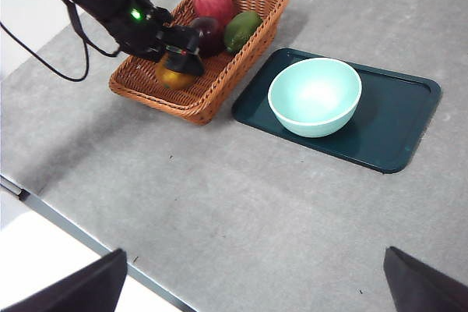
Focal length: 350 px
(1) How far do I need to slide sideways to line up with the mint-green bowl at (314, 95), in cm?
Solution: Estimate: 8.6 cm to the right.
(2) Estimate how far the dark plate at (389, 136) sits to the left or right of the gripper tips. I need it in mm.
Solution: 175 mm to the right to line up with the dark plate at (389, 136).
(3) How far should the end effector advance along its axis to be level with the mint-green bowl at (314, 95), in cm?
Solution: Around 41.0 cm forward.
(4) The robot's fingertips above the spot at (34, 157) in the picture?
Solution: No.
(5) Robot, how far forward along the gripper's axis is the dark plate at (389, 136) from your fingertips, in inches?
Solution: The dark plate at (389, 136) is 13.4 in ahead.
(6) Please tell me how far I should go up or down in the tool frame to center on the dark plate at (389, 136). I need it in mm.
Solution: The gripper's vertical error to the dark plate at (389, 136), expressed in its own frame, is 47 mm down.
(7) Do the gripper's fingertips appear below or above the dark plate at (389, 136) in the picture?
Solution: The gripper's fingertips appear below the dark plate at (389, 136) in the picture.
